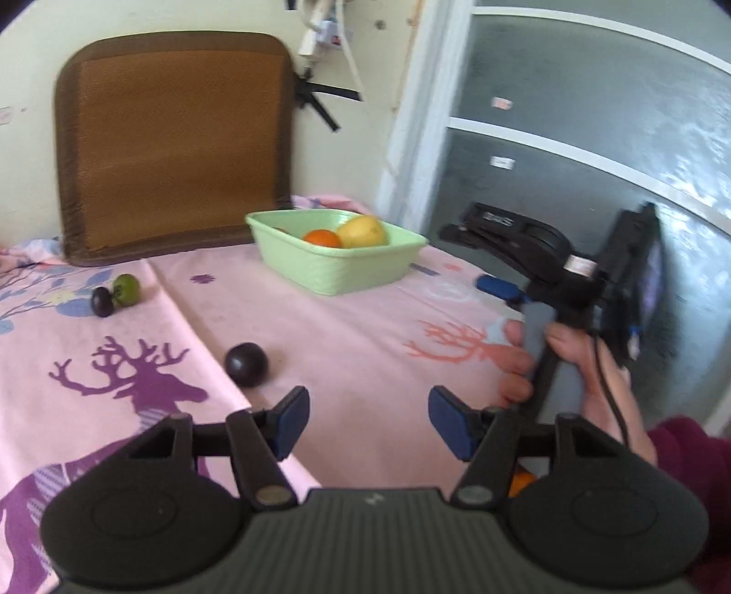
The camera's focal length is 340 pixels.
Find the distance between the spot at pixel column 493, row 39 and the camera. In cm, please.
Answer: About 47.5 cm
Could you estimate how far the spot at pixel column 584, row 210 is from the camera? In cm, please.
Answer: About 46.6 cm
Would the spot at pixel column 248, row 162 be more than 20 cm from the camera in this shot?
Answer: Yes
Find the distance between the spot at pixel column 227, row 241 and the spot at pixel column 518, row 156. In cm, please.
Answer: About 50.1 cm
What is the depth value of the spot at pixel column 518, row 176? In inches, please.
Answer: About 20.9 in
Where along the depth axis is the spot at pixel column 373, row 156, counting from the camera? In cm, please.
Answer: About 67.8 cm
